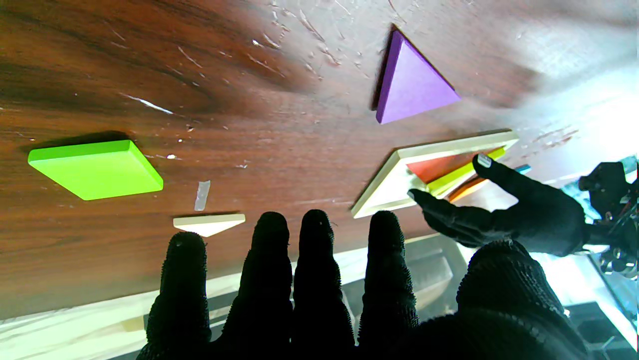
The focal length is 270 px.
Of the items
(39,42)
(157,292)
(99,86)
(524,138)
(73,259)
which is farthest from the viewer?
(157,292)

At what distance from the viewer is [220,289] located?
555 millimetres

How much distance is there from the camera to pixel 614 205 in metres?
0.27

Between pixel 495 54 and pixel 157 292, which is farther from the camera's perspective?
pixel 157 292

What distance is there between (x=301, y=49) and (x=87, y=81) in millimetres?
99

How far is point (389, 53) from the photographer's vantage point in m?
0.15

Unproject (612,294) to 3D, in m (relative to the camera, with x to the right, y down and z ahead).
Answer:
(1.578, 0.599, 1.415)

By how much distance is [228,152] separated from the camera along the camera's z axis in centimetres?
19.6

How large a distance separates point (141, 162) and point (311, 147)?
11.8 cm

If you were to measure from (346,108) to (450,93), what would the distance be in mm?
75

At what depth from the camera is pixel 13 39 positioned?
3.85 inches

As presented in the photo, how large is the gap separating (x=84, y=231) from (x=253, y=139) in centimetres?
18.0

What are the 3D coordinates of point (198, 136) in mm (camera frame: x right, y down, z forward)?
(-74, -28, 173)

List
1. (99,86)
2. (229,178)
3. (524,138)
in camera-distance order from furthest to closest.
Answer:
(524,138)
(229,178)
(99,86)

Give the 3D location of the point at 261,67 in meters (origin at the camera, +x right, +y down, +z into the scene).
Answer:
(-0.028, -0.059, 0.141)

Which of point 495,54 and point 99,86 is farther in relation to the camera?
point 495,54

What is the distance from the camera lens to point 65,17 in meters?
0.10

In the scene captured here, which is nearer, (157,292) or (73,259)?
(73,259)

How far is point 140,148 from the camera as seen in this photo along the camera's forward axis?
16.7cm

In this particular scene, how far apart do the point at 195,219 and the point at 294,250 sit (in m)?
0.28

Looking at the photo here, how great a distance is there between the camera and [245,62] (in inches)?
5.33

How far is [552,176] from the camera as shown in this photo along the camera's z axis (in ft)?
2.07

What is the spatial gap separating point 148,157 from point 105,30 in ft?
0.29
